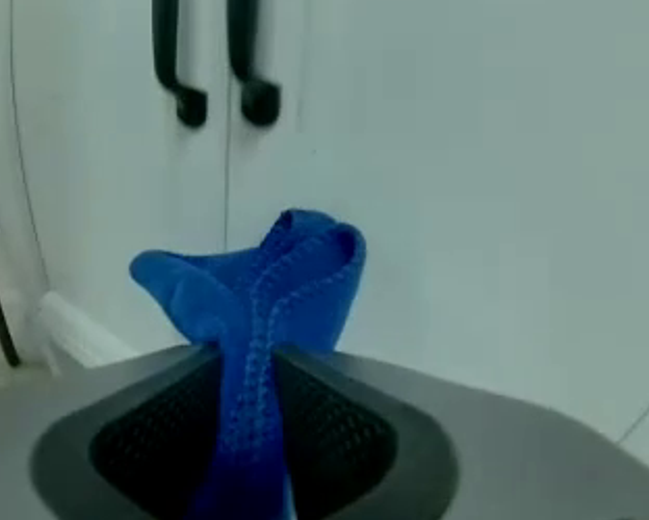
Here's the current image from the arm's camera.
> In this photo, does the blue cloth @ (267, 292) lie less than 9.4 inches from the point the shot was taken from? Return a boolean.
True
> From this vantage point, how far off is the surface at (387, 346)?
6.2 inches
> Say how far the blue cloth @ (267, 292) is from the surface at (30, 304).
16.5 inches
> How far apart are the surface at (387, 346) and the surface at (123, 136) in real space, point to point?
7.3 inches
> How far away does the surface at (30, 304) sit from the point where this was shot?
12.4 inches
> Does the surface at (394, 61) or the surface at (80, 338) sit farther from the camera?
The surface at (80, 338)
